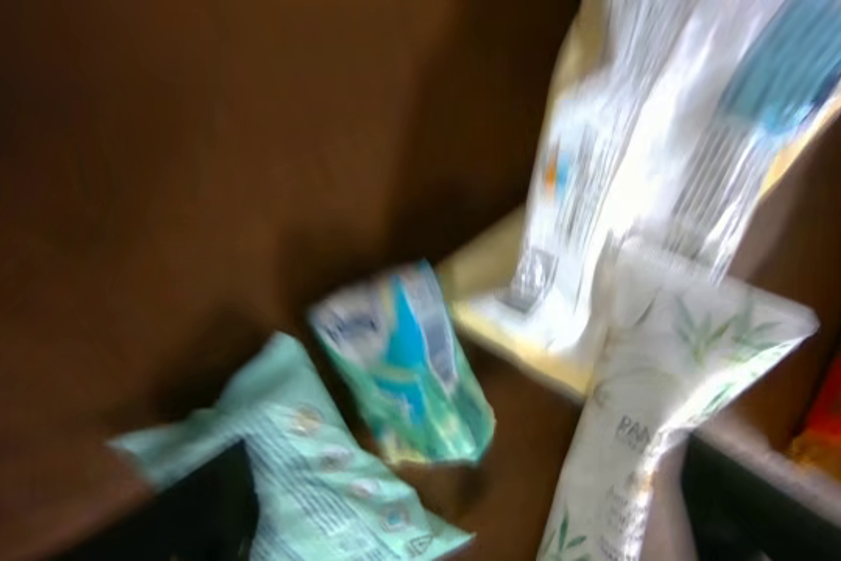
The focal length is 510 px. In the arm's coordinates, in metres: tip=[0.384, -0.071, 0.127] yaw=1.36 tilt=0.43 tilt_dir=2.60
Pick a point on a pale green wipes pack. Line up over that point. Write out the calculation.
Pale green wipes pack: pixel (341, 513)
Going straight down, the gripper lands at: (430, 355)
Error right in the image ≈ -0.034 m
Error up in the image ≈ -0.062 m
Image right, in the arm's axes = (cos(yaw), sin(yaw)) = (cos(1.36), sin(1.36)) = (0.209, 0.978)
Image up, in the arm's axes = (-sin(yaw), cos(yaw)) = (-0.978, 0.209)
Move = error right × image right + error up × image up = -0.034 × (0.209, 0.978) + (-0.062) × (-0.978, 0.209) = (0.054, -0.046) m
Target = tip + move = (0.384, -0.071) + (0.054, -0.046) = (0.438, -0.117) m
Distance to move = √(0.054² + (-0.046)²) = 0.071 m
Lined up before moving (within 0.02 m)? 0.071 ≥ 0.02, so no
